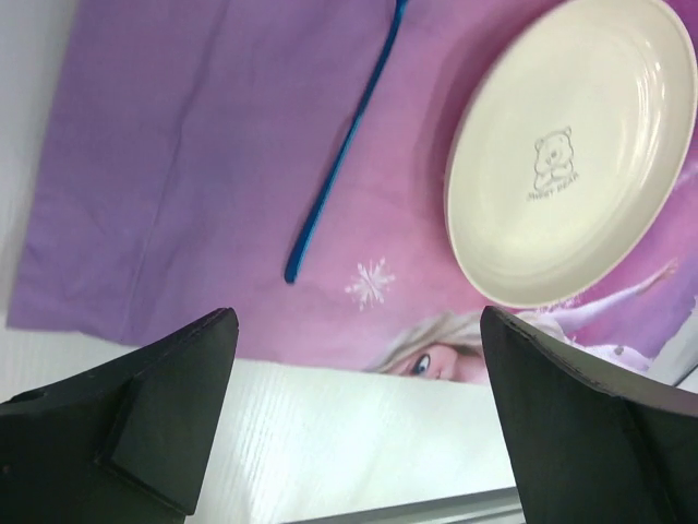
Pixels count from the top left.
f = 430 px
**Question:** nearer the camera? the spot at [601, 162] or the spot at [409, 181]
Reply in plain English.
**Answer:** Of the spot at [601, 162] and the spot at [409, 181], the camera is closer to the spot at [409, 181].

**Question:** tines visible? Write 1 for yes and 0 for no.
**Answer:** 0

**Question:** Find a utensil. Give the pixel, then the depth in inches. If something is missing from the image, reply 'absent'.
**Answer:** [340, 153], 9.0 inches

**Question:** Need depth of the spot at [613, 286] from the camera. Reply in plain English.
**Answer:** The range from the camera to the spot at [613, 286] is 15.3 inches.

